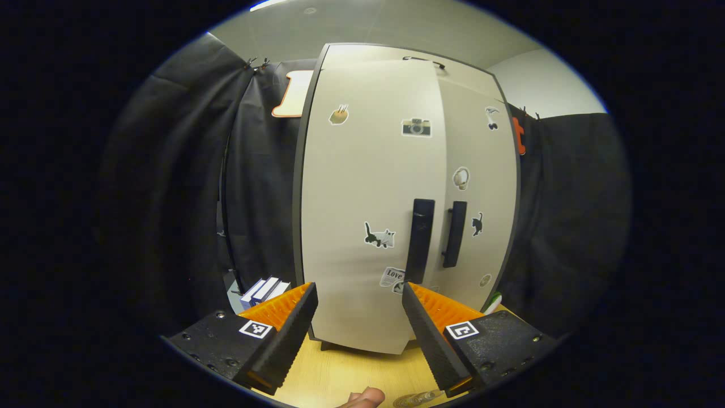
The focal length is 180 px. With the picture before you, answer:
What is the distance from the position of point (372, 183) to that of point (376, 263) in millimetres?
151

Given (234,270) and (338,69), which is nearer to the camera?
(338,69)

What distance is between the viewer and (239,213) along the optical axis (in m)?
0.610

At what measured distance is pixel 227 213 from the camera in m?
0.592

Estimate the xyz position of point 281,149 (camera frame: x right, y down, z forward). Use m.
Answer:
(-0.310, -0.252, 0.626)

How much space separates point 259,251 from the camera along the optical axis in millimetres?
667

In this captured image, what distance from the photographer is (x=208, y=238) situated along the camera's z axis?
0.512 m

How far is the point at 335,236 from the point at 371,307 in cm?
18.0

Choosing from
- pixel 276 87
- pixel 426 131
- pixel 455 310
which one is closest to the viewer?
pixel 455 310

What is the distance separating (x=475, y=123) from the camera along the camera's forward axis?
281 mm

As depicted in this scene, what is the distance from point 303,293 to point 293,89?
31.83 inches

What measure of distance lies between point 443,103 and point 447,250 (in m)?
0.319

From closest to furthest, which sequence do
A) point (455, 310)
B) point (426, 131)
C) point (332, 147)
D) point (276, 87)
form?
point (455, 310) < point (426, 131) < point (332, 147) < point (276, 87)

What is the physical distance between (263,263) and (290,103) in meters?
0.769

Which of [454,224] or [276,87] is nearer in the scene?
[454,224]

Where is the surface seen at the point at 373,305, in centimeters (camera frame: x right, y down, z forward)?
(2.4, 21.8, 30.6)

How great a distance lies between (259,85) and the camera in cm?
56.1

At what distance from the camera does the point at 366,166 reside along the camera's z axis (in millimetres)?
280

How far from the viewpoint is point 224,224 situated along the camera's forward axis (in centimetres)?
58.9

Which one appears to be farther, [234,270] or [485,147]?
[234,270]

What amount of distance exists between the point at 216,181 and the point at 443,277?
2.679ft

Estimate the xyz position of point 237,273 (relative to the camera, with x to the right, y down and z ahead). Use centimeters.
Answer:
(-56.0, 34.5, 62.8)

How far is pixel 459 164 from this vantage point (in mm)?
289
